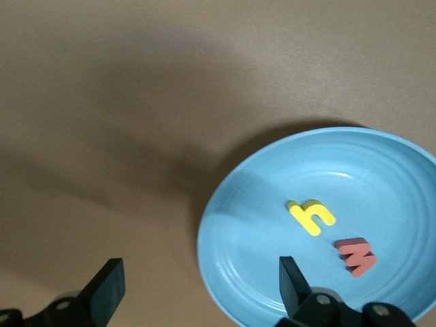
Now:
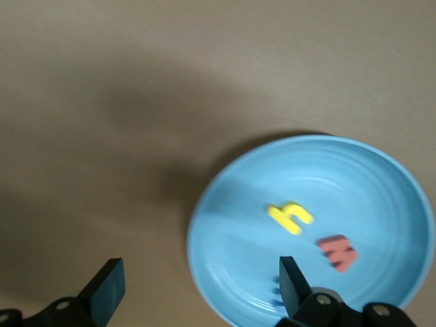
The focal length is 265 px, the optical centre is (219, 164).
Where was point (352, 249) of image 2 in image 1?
[371, 254]
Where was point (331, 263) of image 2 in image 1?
[346, 267]
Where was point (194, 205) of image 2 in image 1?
[206, 198]
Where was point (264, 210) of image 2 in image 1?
[285, 207]
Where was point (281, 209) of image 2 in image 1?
[303, 208]
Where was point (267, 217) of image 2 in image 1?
[287, 215]
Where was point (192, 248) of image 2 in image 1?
[203, 246]
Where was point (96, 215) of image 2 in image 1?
[96, 203]
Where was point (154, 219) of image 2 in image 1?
[161, 210]
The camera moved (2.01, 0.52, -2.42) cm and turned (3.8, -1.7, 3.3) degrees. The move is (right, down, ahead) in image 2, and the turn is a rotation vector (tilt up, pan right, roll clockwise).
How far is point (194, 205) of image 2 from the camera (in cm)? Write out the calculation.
Same point in image 1: (206, 198)
Lens distortion: small
Without the rotation = (206, 198) rotated by (-3.8, 1.7, -3.3) degrees = (216, 216)
Disparity in x = 216 - 194 = 22 px
Pixels from centre = 216 - 219 = -3 px
Depth = (focal length · move right - pixels from centre · move ahead) / disparity = (265 · 2.01 - (-3) · (-2.42)) / 22 = (532.65 - 7.26) / 22 = 525.39 / 22 = 23.9 cm
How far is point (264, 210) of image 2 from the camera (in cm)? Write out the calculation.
Same point in image 1: (285, 207)
Lens distortion: small
Without the rotation = (285, 207) rotated by (-3.8, 1.7, -3.3) degrees = (297, 221)
Disparity in x = 297 - 264 = 33 px
Pixels from centre = 297 - 219 = 78 px
Depth = (focal length · move right - pixels from centre · move ahead) / disparity = (265 · 2.01 - 78 · (-2.42)) / 33 = (532.65 - (-188.76)) / 33 = 721.41 / 33 = 21.9 cm
